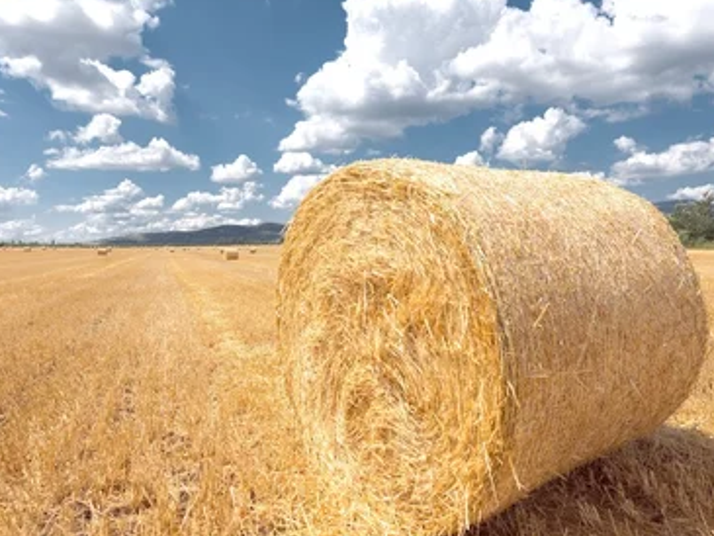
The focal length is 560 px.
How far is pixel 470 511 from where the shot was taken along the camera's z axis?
3196mm

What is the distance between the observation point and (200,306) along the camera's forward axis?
49.1 feet

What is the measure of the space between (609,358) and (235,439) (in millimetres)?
3197

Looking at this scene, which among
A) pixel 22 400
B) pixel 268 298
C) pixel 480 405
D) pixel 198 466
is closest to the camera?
pixel 480 405

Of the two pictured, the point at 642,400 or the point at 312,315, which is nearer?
the point at 642,400

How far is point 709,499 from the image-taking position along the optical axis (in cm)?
376

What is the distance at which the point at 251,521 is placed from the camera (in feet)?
12.1

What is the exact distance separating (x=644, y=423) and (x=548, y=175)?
6.61 ft

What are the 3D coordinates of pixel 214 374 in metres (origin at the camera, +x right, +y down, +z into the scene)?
(-1.94, 1.44, 7.54)

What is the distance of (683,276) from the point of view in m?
4.30

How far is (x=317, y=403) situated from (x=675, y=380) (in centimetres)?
265

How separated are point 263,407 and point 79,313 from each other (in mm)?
9230

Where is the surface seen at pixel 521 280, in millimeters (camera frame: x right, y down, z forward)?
(923, 70, 3184)

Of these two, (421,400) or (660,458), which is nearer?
(421,400)

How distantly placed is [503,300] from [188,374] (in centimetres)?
544

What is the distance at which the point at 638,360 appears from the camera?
3.75 meters

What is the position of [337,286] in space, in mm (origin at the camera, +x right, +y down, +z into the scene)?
(-156, 142, 4343)

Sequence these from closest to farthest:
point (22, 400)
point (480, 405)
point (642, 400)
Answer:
point (480, 405), point (642, 400), point (22, 400)

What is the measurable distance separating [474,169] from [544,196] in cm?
55

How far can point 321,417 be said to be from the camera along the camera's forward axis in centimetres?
445

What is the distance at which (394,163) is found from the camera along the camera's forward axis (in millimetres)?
3904

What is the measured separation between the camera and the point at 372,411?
13.3 feet

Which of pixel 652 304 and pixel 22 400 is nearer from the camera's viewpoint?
pixel 652 304
